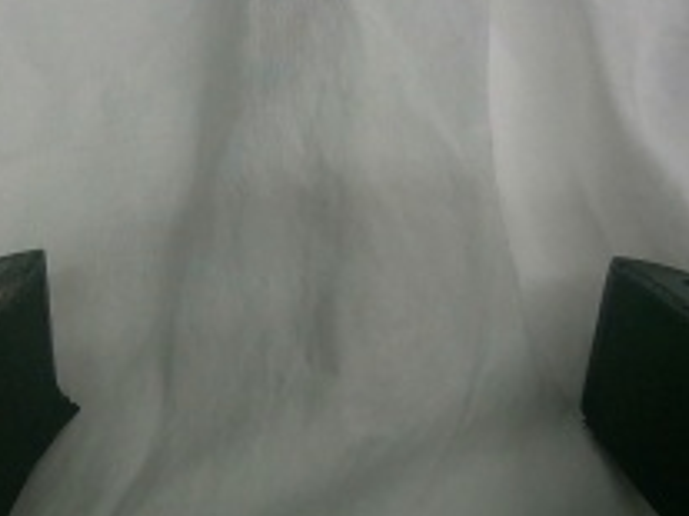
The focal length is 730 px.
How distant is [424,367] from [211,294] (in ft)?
0.10

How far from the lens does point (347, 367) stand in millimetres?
98

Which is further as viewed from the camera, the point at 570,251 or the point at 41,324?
the point at 570,251

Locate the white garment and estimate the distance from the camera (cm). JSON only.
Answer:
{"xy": [284, 128], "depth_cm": 11.1}

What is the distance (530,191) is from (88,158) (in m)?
0.07

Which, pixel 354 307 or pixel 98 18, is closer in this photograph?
pixel 354 307

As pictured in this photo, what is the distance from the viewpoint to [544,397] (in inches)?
3.66

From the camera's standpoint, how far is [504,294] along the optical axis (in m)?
0.11

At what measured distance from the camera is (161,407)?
3.78 inches

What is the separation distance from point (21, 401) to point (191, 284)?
3.2 centimetres

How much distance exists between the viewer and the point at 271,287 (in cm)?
10.3

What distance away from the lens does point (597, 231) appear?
120mm

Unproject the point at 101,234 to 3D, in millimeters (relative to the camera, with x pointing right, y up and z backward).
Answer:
(-38, 4, -109)

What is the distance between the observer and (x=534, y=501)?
86 mm

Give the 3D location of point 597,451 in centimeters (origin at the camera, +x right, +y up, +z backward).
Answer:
(3.0, -2.3, -9.1)

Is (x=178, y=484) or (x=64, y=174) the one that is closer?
(x=178, y=484)

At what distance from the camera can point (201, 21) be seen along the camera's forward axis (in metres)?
0.13

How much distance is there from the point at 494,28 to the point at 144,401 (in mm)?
91
